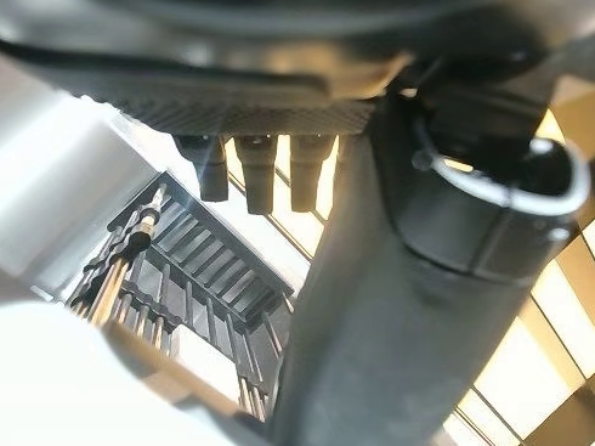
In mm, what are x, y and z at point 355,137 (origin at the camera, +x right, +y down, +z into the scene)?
(12, -17, 77)

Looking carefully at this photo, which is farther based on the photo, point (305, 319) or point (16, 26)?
point (305, 319)

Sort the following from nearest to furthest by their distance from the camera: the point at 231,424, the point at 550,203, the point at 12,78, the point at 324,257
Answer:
1. the point at 550,203
2. the point at 324,257
3. the point at 231,424
4. the point at 12,78

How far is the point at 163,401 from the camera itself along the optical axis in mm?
90

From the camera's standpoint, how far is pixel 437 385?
66 millimetres

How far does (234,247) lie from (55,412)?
38.6cm

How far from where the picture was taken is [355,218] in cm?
6.0

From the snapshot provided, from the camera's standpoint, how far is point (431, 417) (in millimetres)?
72

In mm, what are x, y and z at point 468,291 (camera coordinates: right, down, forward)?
(25, 10, 54)

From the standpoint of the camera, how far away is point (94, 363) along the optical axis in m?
0.090

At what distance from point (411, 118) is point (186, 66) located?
1.30 inches

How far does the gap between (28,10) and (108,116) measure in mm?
404

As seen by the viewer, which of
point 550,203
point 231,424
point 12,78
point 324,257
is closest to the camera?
point 550,203

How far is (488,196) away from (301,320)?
0.158ft

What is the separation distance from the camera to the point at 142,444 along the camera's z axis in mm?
77

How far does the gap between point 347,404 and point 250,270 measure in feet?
1.315

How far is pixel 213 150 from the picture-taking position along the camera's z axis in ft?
0.365

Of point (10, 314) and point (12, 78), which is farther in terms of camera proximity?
point (12, 78)

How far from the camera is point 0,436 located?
6.1 cm

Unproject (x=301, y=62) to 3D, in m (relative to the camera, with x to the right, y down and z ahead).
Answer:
(0.001, -0.022, 0.052)

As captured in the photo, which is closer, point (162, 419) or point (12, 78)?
point (162, 419)

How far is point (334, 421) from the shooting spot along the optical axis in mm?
81
